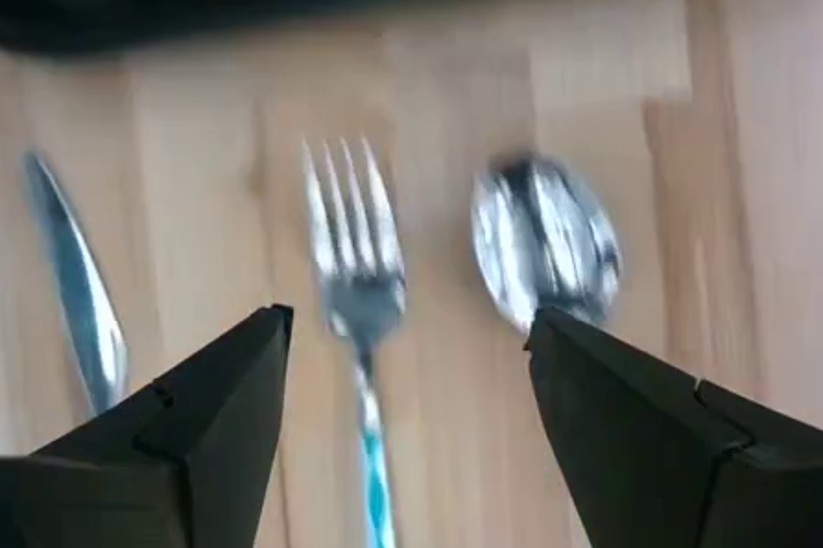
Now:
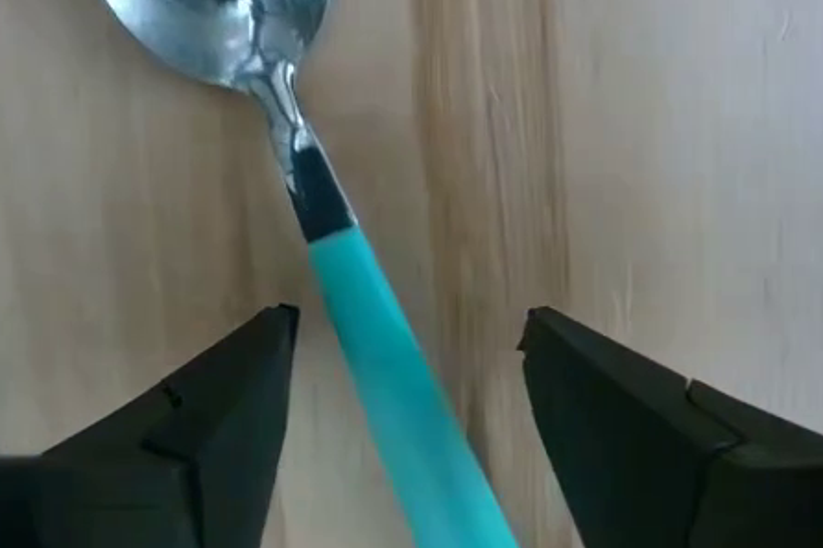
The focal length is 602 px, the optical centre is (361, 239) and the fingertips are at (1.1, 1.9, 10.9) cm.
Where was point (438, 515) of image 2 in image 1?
out of view
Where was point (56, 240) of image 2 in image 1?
[447, 418]
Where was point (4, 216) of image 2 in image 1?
[420, 405]
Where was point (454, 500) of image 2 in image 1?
out of view
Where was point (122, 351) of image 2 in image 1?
[480, 483]
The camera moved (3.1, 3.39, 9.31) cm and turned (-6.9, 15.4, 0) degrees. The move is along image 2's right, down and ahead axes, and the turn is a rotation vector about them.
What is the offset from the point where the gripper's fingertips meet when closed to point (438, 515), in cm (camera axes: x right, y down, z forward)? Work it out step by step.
Match in image 1: out of view, so can't triangulate
Depth ≈ 11.3 cm
Right of the camera = (x − centre x) × depth / focal length = (438 − 361) × 11.3 / 602 = 1.4 cm
Down from the camera = (y − centre y) × depth / focal length = (515 − 239) × 11.3 / 602 = 5.2 cm
From the fingertips = (right, down, depth) − fingertips = (1.4, 5.2, 11.3) − (1.1, 1.9, 10.9) = (0.3, 3.3, 0.4) cm
Between the fingers? no
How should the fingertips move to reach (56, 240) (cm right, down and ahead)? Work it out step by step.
Match in image 1: (447, 418)
Lens distortion: small
With the camera's turn undone = (447, 418) rotated by (6.9, -15.4, 0) degrees = (284, 341)
Parallax in x = 284 − 56 = 228 px
Pixels from centre = 284 − 361 = -77 px
Depth = (focal length × move right − pixels from centre × move ahead) / parallax = (602 × 3.1 − (-77) × 9.31) / 228 = (1866.2 − (-716.87)) / 228 = 2583.07 / 228 = 11.3 cm
Right of the camera = (x − centre x) × depth / focal length = (56 − 361) × 11.3 / 602 = -5.7 cm
Down from the camera = (y − centre y) × depth / focal length = (240 − 239) × 11.3 / 602 = 0.0 cm
From the fingertips = (right, down, depth) − fingertips = (-5.7, 0.0, 11.3) − (1.1, 1.9, 10.9) = (-6.8, -1.9, 0.4) cm
Between the fingers? no
